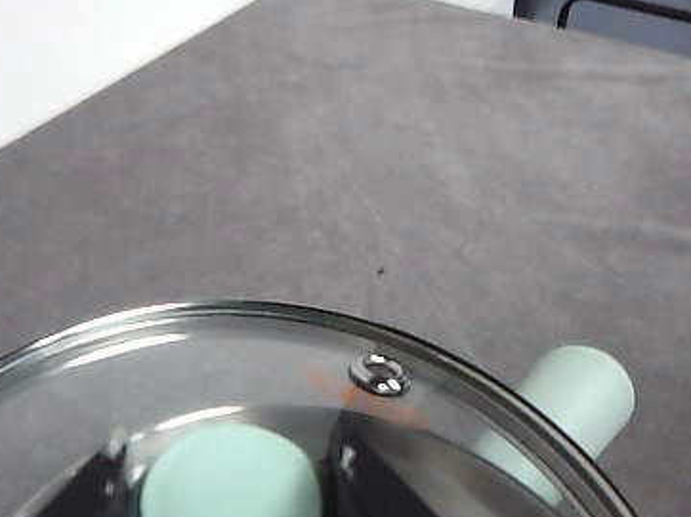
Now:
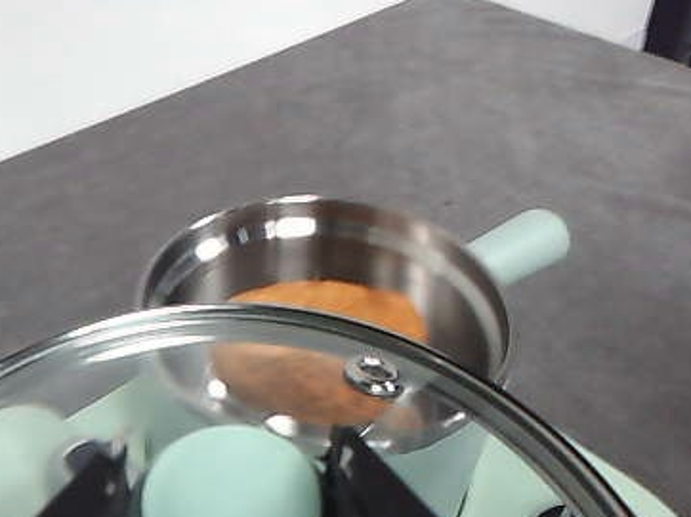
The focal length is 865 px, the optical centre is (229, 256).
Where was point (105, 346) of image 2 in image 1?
moved
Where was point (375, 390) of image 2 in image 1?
moved
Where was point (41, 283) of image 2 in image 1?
out of view
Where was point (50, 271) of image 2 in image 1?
out of view
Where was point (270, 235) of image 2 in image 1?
hidden
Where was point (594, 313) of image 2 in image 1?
hidden
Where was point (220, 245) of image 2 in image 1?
out of view
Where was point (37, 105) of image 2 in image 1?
out of view
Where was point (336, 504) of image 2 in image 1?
on the gripper
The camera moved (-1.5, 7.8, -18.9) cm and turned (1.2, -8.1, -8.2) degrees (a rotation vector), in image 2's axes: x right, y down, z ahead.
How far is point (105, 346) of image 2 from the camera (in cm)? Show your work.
Same point in image 1: it moved, so can't triangulate
Depth by eye ≈ 20.4 cm
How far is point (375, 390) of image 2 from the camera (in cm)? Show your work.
Same point in image 1: it moved, so can't triangulate
Depth by eye ≈ 20.2 cm
